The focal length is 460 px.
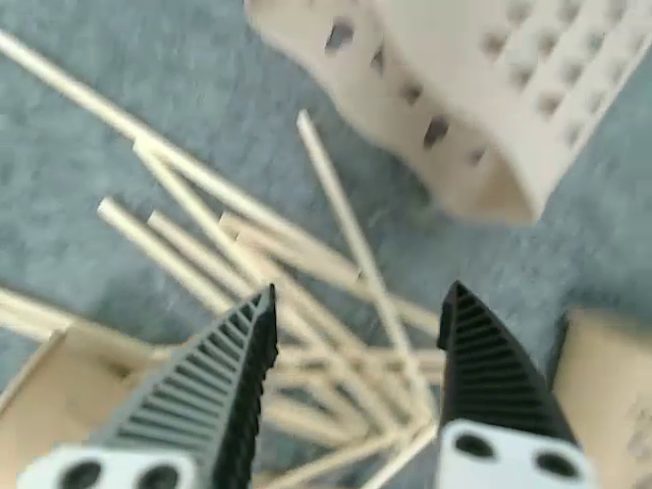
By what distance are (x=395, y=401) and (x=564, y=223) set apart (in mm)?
126

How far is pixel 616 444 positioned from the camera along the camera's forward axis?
0.775 ft

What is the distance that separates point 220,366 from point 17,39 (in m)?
0.170

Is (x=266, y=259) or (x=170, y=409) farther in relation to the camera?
(x=266, y=259)

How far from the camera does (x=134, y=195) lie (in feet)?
0.631

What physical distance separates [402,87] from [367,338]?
11.9cm

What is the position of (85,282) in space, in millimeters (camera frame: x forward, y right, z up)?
(194, -97, -18)

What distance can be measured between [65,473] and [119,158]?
0.474 feet

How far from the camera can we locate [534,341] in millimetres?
246

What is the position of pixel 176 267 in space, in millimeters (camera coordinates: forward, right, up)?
(197, -60, -11)

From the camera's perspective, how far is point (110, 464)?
71mm

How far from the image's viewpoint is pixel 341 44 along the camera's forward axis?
0.693 ft

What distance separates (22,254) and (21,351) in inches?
1.63

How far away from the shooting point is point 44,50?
18.6 cm

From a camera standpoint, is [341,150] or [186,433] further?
[341,150]

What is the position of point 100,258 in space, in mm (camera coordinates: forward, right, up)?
(193, -90, -7)

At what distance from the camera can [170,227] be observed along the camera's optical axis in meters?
0.195

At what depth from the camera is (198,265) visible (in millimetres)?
199

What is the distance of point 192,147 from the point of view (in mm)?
196

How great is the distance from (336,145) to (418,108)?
0.142ft
